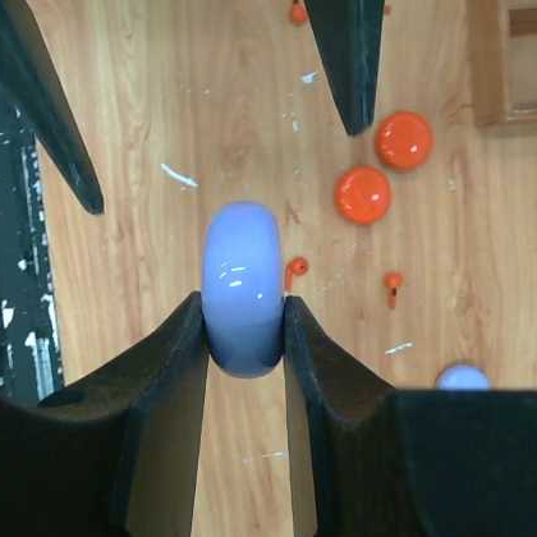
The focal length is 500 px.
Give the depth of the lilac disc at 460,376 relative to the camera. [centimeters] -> About 44.7 centimeters
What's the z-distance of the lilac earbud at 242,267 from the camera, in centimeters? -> About 12.4 centimeters
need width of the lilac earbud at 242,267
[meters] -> About 0.021 meters
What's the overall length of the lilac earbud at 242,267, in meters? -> About 0.046 meters
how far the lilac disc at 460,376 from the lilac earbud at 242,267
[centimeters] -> About 38.7 centimeters
